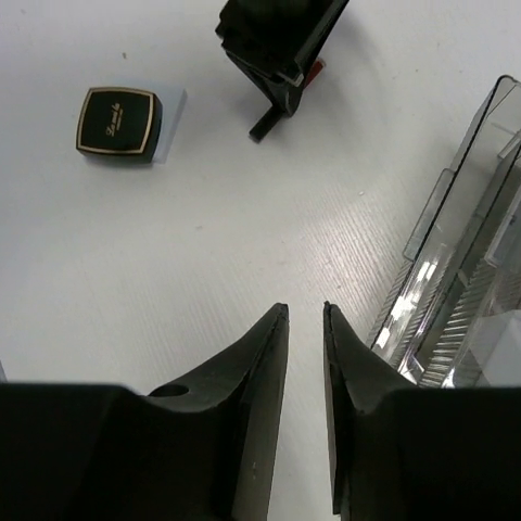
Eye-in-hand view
Q: How far am I from the black square compact located at (119, 124), measured at the fingertips?
A: 32.2 cm.
